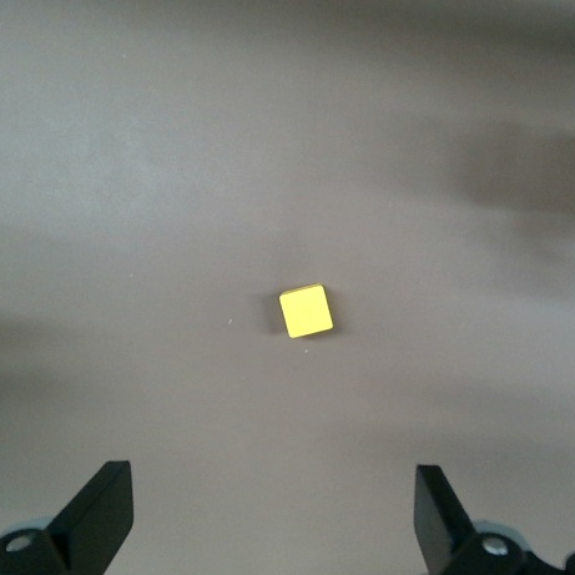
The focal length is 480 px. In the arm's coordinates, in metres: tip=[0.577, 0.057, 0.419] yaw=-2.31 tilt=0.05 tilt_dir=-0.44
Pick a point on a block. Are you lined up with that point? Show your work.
Block: pixel (304, 309)
Spot straight below the gripper: (302, 332)
Offset right in the image: about 0.003 m
Offset up in the image: about 0.026 m
Image right, in the arm's axes = (cos(yaw), sin(yaw)) = (cos(-2.31), sin(-2.31)) = (-0.674, -0.739)
Image up, in the arm's axes = (-sin(yaw), cos(yaw)) = (0.739, -0.674)
Move = offset right * image right + offset up * image up = 0.003 * (-0.674, -0.739) + 0.026 * (0.739, -0.674) = (0.017, -0.020) m
New position = tip + move = (0.577, 0.057) + (0.017, -0.020) = (0.594, 0.037) m
Distance to move = sqrt(0.017^2 + (-0.020)^2) = 0.026 m
Lined up (within 0.02 m)? 0.026 >= 0.02, so no
